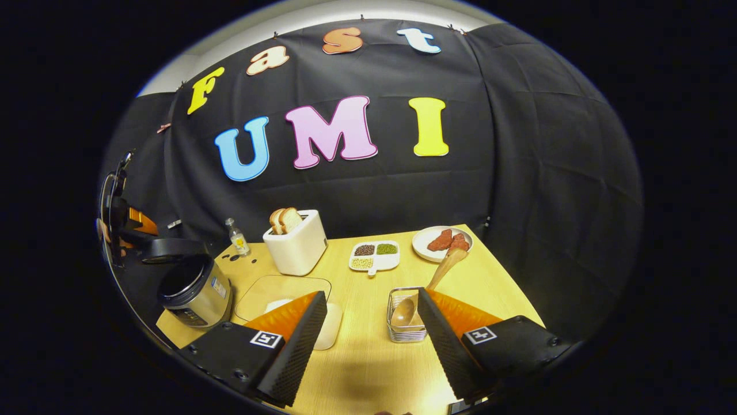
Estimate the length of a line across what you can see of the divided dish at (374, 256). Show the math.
Real size ≈ 15.6 cm
Opposite edges: (349, 260), (400, 256)
Size in pixels = √((400 - 349)² + (260 - 256)²) = 51 px
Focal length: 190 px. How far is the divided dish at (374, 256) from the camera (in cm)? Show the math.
Distance = focal length · real size / size in pixels = 190 · 15.6 / 51 = 58.1 cm
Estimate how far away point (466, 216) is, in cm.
85.3
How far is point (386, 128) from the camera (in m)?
0.680
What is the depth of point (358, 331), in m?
0.305
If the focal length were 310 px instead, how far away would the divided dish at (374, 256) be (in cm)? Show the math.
Distance = focal length · real size / size in pixels = 310 · 15.6 / 51 = 94.8 cm
